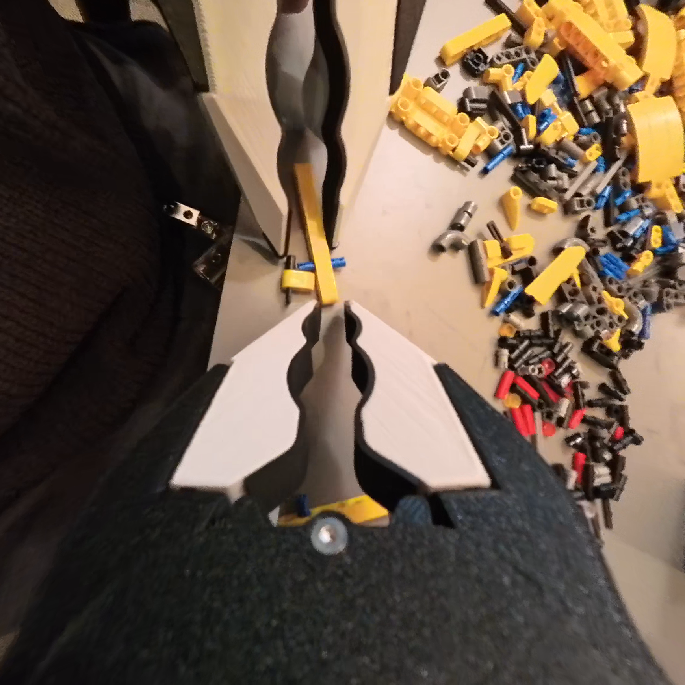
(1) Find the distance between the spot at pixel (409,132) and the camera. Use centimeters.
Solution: 17.9 centimeters
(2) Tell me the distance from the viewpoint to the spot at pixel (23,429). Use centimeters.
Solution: 16.7 centimeters
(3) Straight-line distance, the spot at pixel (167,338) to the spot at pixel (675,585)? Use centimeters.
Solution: 34.0 centimeters
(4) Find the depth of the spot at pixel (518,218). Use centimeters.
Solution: 18.6 centimeters
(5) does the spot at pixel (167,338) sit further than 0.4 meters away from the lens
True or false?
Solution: false
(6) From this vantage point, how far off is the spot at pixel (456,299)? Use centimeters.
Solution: 17.8 centimeters
